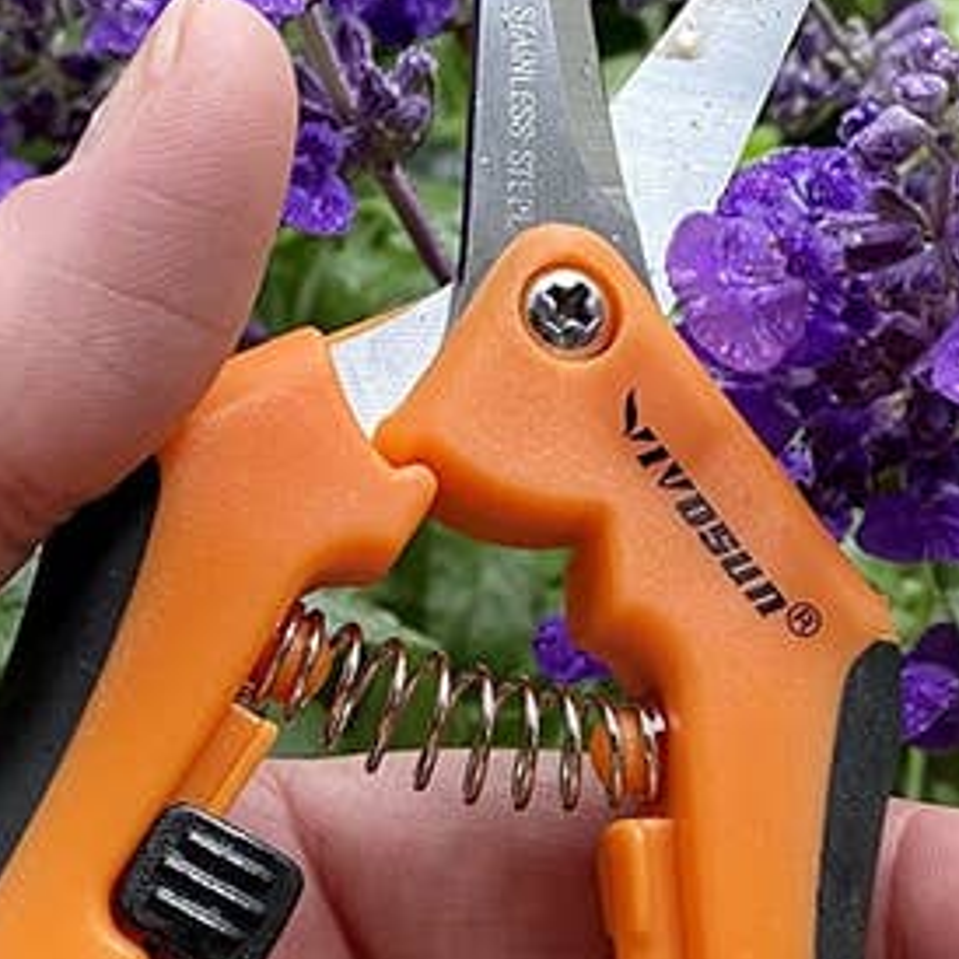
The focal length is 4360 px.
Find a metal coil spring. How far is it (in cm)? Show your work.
Location: (460, 701)
Opposite edges: (260, 663), (659, 764)
Size in the image = √((659 - 260)² + (764 - 663)²) = 412 px
Physical size ≈ 2.6 cm
Depth = focal length · physical size / size in the image = 4360 · 2.6 / 412 = 27.5 cm
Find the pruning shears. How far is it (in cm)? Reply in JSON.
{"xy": [211, 897], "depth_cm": 26.5}
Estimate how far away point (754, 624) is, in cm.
27.0
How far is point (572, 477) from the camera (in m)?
0.268
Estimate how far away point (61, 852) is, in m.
0.264
